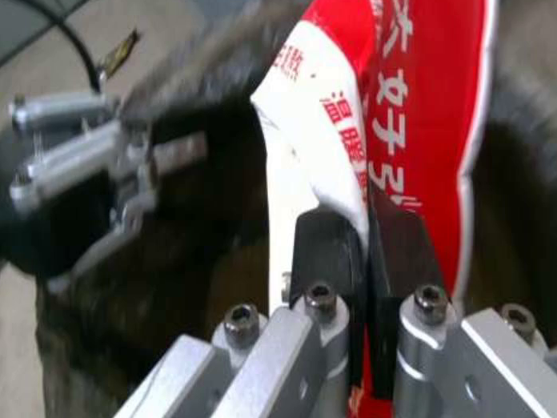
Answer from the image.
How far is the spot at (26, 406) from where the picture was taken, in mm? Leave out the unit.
728
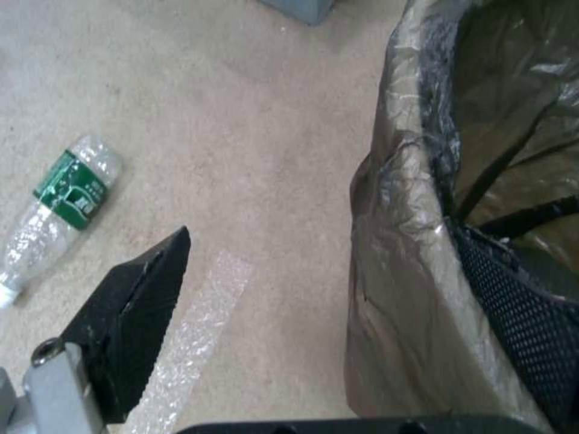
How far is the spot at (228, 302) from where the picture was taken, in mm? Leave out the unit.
363
